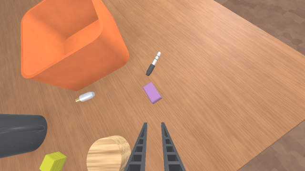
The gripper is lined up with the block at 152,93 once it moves 0.3 centimeters left and 0.3 centimeters up.
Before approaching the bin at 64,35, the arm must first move 23.6 centimeters left and 9.3 centimeters up.
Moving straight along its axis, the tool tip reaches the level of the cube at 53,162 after 2.3 centimeters.
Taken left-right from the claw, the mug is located 24.2 centimeters left.
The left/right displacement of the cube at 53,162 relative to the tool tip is 17.5 centimeters left.
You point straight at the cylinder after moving 6.7 centimeters left and 6.7 centimeters down.
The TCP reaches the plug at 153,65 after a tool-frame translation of 0.1 centimeters left, 4.2 centimeters up and 11.4 centimeters forward.
